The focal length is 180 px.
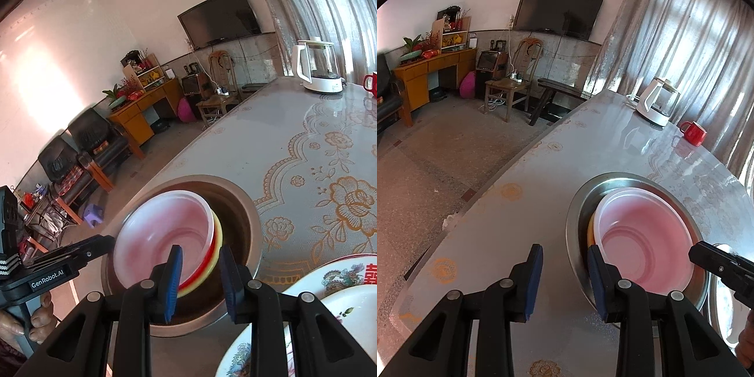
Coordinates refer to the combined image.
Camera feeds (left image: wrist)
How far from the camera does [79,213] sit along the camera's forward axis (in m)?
2.303

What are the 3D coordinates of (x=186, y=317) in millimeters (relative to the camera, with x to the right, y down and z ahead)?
(-3, 94, 106)

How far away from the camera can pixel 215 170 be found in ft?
0.958

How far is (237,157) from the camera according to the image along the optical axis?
0.955 feet

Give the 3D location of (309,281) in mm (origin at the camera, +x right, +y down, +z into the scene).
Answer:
(86, 65, 93)

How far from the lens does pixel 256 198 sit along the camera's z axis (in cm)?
21.6

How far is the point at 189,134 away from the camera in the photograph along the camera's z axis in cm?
237.4

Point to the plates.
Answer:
(372,316)

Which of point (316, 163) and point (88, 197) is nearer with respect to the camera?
point (316, 163)

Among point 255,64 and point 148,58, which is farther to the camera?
point 148,58

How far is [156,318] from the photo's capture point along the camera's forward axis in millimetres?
61

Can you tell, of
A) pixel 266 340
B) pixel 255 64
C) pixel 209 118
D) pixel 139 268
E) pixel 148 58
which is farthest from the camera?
pixel 148 58

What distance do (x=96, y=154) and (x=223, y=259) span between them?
8.361ft

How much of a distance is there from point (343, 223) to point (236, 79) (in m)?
2.158

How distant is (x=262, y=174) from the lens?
0.240 m

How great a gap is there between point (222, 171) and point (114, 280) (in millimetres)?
218

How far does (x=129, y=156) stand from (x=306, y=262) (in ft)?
9.437

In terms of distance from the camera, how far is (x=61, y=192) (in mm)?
1946

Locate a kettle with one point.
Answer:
(317, 67)
